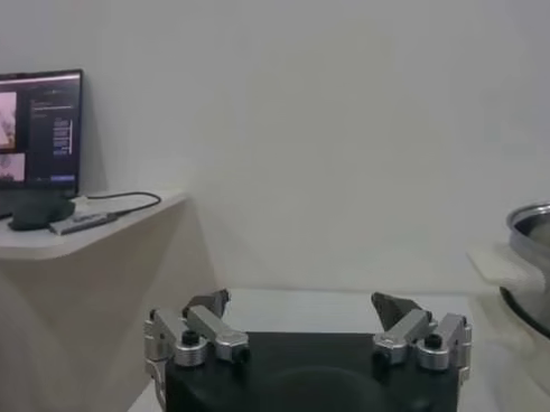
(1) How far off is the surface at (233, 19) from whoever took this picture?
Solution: 27.0 in
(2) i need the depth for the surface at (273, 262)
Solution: 29.1 in
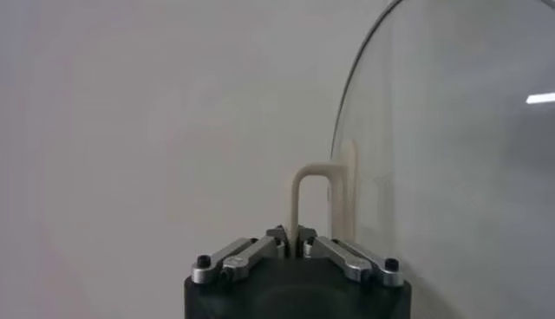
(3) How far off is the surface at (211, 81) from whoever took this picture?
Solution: 21.2 in
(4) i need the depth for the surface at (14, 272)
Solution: 23.8 in
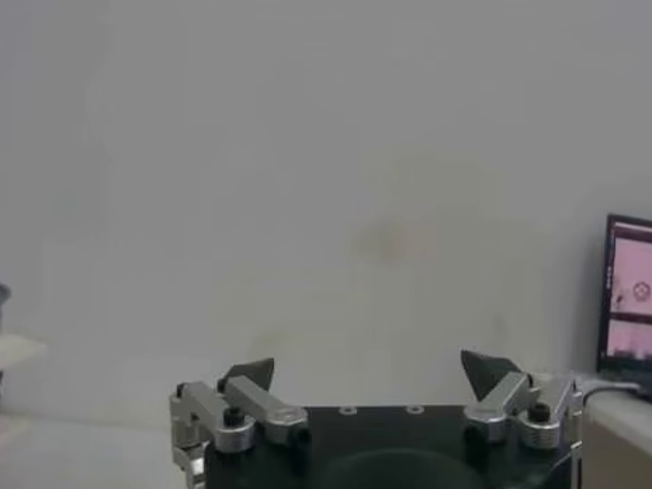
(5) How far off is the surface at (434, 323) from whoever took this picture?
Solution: 28.2 in
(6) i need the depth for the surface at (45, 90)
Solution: 27.5 in
